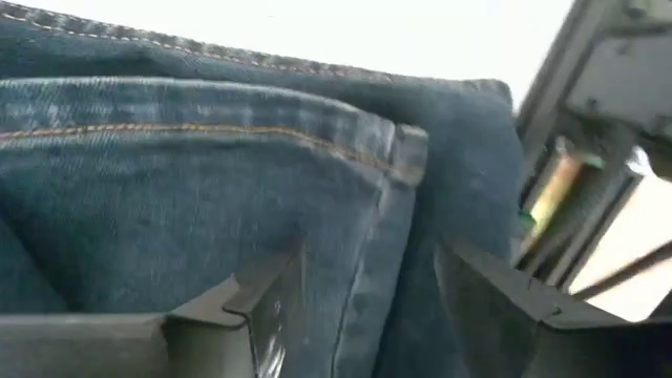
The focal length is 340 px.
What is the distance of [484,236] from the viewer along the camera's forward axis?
0.396 ft

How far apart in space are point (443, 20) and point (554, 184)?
0.098 meters

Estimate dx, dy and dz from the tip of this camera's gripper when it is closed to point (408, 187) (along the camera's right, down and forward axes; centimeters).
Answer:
(1.4, -2.0, 0.6)

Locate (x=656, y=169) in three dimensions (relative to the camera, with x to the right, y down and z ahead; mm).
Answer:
(115, -7, 121)

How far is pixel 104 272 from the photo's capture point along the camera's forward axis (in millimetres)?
111

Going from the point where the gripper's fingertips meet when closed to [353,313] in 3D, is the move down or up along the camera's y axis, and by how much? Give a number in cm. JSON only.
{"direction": "down", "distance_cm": 2.6}

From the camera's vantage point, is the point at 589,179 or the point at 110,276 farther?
the point at 589,179

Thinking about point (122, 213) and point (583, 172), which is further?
point (583, 172)

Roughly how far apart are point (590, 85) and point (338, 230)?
4.21 inches

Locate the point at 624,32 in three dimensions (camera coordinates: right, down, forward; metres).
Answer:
(0.103, -0.057, 0.121)

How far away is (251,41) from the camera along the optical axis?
11.5 centimetres

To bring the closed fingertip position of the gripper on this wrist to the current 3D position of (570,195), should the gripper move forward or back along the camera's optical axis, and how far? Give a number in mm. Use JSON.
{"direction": "forward", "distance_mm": 60}

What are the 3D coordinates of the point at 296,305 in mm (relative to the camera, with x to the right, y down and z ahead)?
(-12, 35, 104)

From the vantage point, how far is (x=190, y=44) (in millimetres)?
107

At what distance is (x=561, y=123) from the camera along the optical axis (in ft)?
0.468

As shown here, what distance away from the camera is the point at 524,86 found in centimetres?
14.1

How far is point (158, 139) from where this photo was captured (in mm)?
102

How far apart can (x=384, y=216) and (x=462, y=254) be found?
0.032 metres

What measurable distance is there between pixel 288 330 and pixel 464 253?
53mm

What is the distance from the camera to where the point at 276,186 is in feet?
0.373

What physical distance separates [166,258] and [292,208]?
0.147ft

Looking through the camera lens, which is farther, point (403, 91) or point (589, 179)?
point (589, 179)

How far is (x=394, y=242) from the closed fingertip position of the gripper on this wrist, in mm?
14

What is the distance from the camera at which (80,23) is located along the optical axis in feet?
0.327

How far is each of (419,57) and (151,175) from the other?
0.102 m
